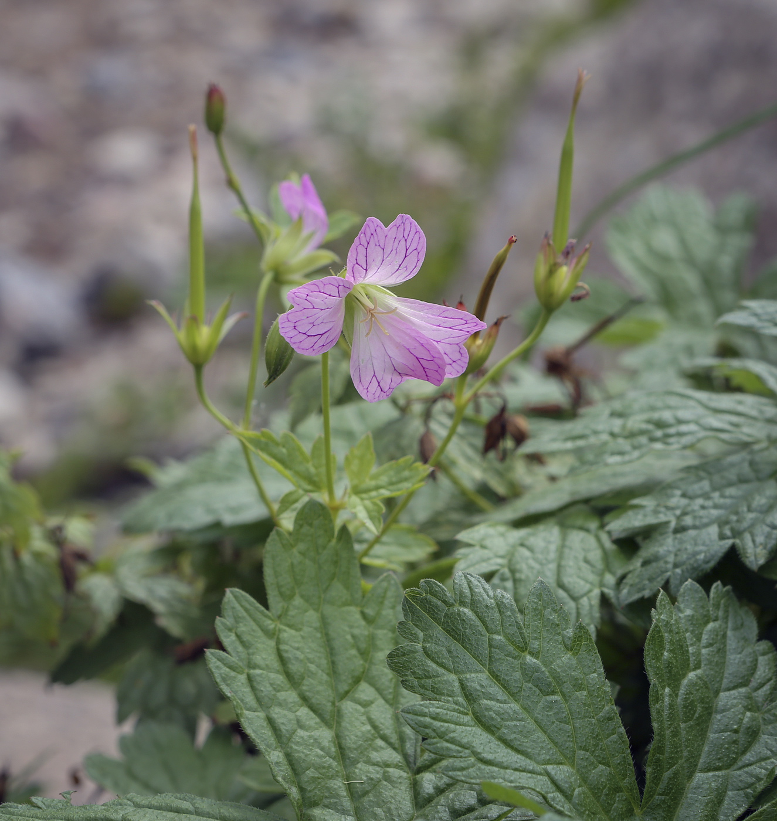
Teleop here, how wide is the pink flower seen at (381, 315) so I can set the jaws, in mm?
Approximately 25 mm.
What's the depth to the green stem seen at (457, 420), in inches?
It's 6.7 in away.
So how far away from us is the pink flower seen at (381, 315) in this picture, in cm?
About 15.9 cm from the camera.
